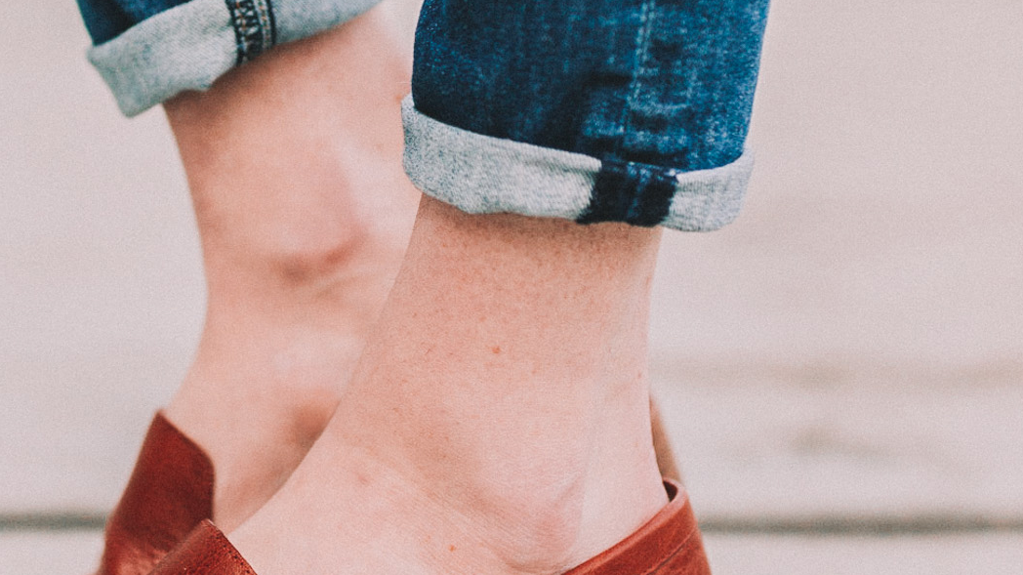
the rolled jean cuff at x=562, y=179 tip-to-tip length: 8.6 cm
